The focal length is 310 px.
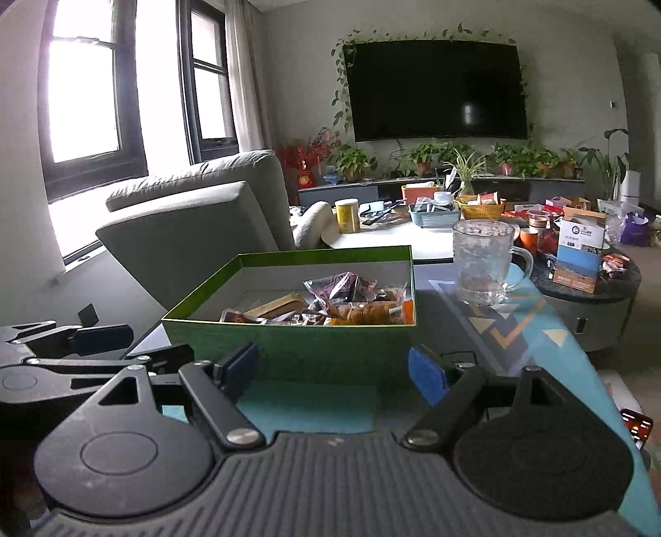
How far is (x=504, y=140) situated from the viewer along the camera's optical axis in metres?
2.273

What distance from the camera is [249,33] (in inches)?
79.39

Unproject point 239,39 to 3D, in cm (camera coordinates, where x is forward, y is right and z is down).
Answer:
(193.7, -79.4, -199.0)

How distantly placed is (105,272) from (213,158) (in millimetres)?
1321

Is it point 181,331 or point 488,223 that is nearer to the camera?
point 181,331

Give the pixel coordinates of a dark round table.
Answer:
[600,291]

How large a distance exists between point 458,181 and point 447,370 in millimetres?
1449

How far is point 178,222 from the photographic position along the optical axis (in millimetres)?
703

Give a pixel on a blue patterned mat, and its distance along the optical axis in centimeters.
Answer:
(517, 331), 31.6 centimeters

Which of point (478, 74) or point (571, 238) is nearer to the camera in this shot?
point (571, 238)

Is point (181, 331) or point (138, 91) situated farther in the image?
point (138, 91)

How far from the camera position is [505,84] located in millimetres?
2030

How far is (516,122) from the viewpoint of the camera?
2163 mm

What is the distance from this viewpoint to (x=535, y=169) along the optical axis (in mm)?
2134

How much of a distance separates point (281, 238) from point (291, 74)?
2297 mm

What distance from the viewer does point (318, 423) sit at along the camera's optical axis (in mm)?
247

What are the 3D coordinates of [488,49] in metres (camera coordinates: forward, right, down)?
(1.911, 1.378, -2.006)

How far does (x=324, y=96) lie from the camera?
2.411m

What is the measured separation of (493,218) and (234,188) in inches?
35.45
